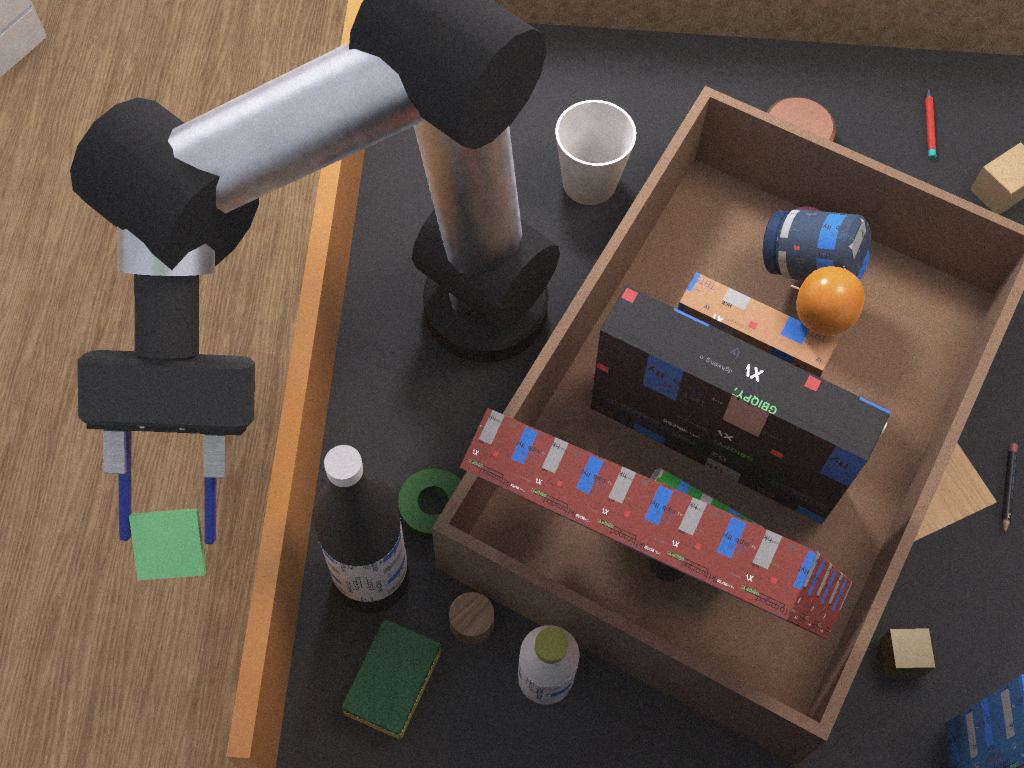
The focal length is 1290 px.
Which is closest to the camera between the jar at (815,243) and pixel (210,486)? pixel (210,486)
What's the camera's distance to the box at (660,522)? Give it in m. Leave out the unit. 1.02
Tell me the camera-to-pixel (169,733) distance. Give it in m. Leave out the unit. 2.08
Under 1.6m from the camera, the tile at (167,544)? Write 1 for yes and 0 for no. 1
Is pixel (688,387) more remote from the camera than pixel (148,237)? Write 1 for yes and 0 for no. 1
